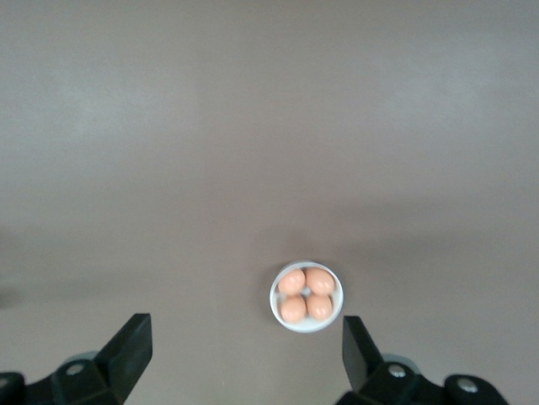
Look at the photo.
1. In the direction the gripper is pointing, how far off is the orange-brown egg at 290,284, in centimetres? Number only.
34.3
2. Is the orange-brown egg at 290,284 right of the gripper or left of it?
right
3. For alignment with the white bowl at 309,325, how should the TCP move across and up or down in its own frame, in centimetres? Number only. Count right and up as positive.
[7.7, -18.3]
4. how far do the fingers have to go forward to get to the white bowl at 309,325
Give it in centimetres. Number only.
35.5
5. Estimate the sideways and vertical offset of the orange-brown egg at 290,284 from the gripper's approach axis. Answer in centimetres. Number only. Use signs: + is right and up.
[4.5, -10.9]
